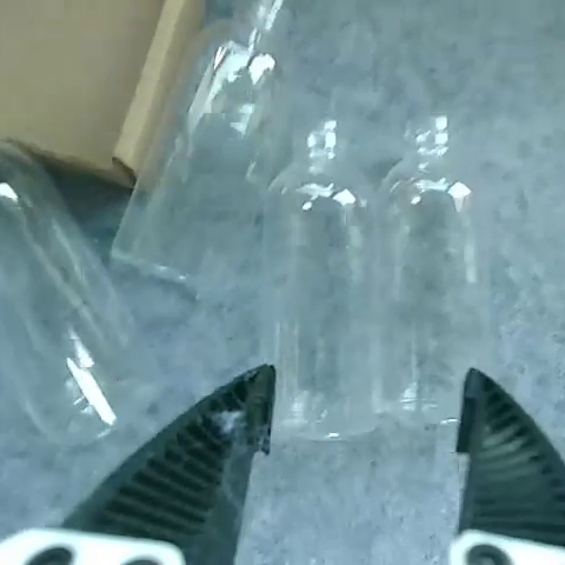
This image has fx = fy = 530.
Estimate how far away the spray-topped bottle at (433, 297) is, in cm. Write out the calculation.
Physical size ≈ 12.6 cm
Edges: (430, 118), (436, 423)
Apparent size = √((436 - 430)² + (423 - 118)²) = 305 px
Depth = focal length × physical size / apparent size = 530 × 12.6 / 305 = 21.9 cm
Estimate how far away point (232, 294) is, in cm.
20.6
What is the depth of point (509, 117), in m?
0.227
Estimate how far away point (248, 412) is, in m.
0.109
